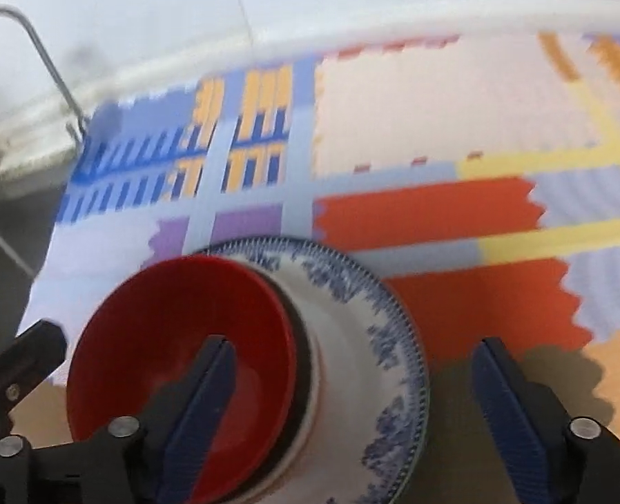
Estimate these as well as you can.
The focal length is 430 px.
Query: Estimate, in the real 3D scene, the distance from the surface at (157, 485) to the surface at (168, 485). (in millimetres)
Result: 4 mm
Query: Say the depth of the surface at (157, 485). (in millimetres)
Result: 68 mm
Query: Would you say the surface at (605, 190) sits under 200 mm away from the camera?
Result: Nope
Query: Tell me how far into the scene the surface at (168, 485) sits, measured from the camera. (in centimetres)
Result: 7.1 cm
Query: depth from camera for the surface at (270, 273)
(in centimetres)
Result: 28.8 cm
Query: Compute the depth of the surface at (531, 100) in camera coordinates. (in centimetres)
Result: 36.9 cm
